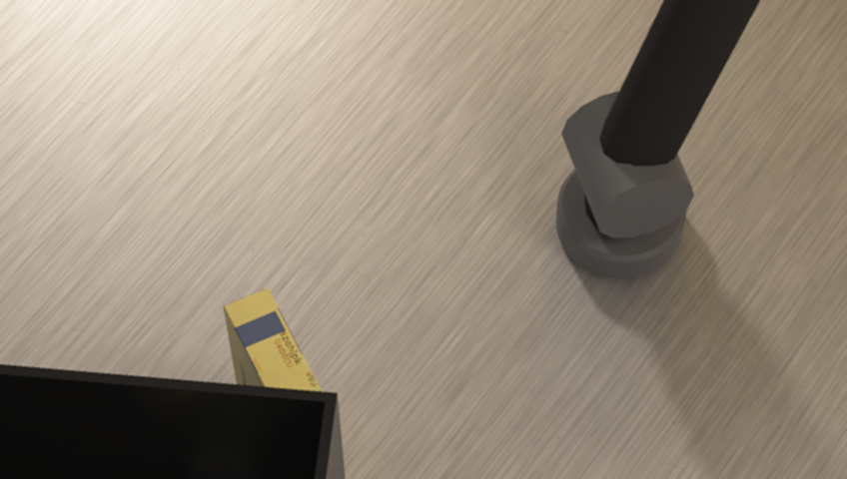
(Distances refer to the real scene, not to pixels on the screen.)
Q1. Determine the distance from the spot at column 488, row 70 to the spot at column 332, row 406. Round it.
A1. 0.5 m

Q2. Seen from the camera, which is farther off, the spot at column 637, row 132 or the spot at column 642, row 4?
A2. The spot at column 642, row 4

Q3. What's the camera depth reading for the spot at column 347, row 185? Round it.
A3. 2.0 m

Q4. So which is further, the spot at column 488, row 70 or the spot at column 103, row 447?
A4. The spot at column 488, row 70

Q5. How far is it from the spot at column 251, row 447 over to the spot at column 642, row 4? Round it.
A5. 0.6 m

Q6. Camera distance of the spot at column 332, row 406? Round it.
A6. 1.6 m

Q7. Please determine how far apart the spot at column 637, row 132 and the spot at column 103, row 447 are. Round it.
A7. 0.5 m

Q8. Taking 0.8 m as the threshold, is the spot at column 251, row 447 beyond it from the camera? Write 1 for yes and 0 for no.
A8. 1

